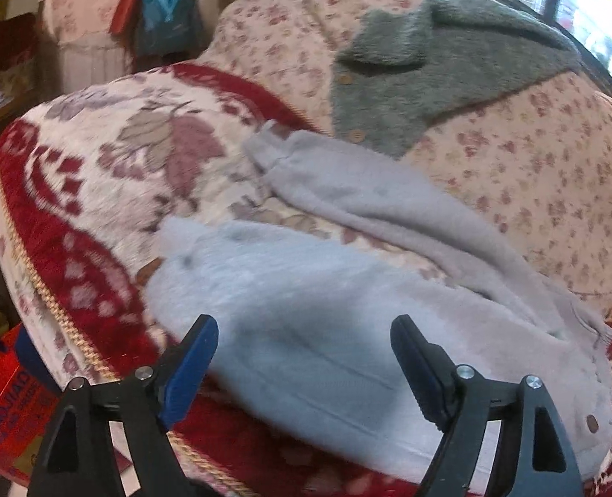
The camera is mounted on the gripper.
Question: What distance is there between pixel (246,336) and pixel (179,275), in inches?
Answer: 2.5 inches

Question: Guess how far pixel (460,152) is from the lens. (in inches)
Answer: 16.3 inches

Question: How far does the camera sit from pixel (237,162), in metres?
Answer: 0.362 metres

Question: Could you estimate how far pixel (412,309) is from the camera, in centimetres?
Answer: 24.6 centimetres

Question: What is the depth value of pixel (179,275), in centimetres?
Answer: 16.6 centimetres

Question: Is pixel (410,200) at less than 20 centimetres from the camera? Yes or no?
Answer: No

